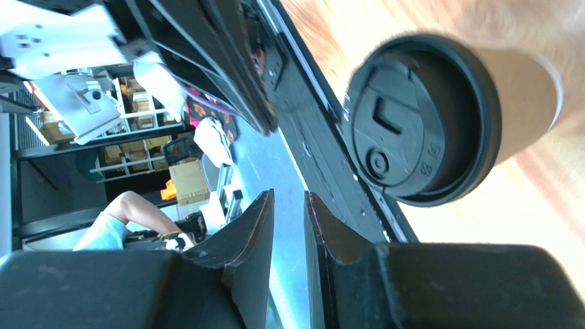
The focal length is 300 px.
### Please work out how wide the black lid is.
Somewhere near 79 mm.

